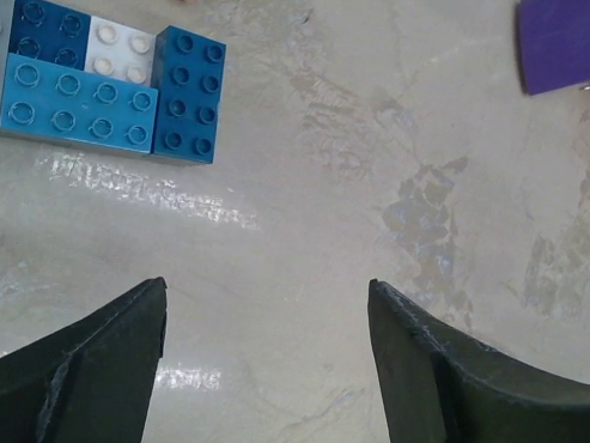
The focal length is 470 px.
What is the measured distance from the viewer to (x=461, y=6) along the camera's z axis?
1.322 feet

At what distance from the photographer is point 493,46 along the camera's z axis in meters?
0.433

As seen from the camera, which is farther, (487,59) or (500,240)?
(500,240)

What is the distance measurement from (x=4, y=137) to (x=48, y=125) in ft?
0.137

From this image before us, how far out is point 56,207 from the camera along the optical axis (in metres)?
0.236

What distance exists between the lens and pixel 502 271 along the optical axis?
1.535ft

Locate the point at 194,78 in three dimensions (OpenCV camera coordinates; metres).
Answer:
(-0.050, -0.071, 0.230)

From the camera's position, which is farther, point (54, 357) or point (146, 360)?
point (146, 360)

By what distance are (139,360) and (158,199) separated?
159 mm

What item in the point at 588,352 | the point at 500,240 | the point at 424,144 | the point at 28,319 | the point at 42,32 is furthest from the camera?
the point at 588,352

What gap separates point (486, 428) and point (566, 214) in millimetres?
552

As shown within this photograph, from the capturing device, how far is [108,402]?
9.9cm

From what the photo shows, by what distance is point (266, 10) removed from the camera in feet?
0.969

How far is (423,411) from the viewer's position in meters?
0.091

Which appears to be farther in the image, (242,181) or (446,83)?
(446,83)

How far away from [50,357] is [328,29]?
0.971ft

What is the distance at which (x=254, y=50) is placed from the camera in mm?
292

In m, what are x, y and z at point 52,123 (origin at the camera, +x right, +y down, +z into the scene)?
(-0.103, -0.042, 0.195)

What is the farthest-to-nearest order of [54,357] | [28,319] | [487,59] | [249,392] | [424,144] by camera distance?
[487,59], [424,144], [249,392], [28,319], [54,357]

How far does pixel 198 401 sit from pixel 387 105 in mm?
251

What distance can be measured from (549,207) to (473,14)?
0.755 ft

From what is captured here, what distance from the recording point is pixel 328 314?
0.344 m

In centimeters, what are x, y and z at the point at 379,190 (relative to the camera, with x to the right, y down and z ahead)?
(6.6, -2.4, 36.3)
